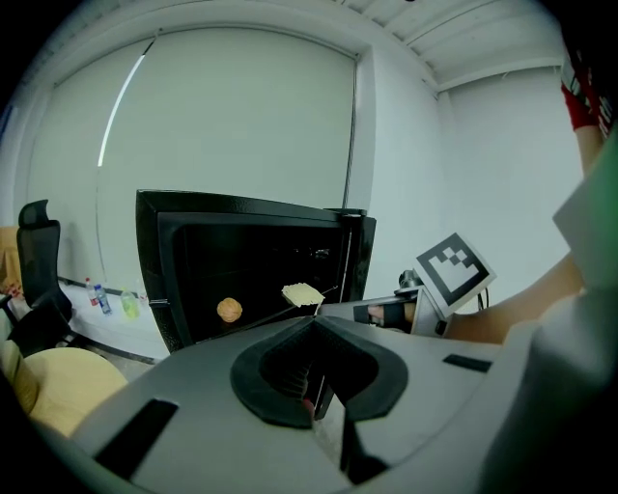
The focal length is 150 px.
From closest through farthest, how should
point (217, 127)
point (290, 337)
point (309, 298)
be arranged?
point (290, 337), point (309, 298), point (217, 127)

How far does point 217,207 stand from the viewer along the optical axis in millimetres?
139

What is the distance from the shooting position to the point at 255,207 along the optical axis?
172mm

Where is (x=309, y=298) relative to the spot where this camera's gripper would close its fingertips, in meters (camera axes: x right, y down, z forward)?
(-0.012, 0.049, 0.161)

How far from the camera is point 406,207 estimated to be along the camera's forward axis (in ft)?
3.035

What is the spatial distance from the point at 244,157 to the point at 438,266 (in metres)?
0.937

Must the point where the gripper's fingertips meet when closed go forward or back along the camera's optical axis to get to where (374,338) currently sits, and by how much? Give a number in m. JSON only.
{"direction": "back", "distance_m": 0.039}

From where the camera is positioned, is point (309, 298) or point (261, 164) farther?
point (261, 164)

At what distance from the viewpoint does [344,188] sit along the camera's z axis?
38.82 inches

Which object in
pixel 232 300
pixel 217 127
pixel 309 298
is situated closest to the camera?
pixel 232 300

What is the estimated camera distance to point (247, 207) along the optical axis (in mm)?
164

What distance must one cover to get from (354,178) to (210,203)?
3.252 feet

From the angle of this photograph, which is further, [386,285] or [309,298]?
[386,285]

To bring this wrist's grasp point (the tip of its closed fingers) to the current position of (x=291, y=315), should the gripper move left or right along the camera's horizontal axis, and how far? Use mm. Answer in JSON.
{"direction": "left", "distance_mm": 46}

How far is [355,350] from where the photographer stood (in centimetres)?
6.6

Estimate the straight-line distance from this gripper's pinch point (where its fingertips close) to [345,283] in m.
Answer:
0.273

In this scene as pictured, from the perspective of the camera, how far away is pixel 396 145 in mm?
808

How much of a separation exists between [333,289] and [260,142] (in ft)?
2.871

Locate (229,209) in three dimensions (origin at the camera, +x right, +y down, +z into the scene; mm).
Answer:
(-92, -40, 149)

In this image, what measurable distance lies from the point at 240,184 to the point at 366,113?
975 mm

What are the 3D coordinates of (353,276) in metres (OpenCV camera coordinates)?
(0.104, 0.077, 0.346)

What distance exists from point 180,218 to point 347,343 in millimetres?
172

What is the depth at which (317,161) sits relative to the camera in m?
0.872

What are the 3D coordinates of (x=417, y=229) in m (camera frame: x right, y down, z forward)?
(0.770, -0.117, 0.922)

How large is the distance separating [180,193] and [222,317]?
171mm

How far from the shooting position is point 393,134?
0.784 metres
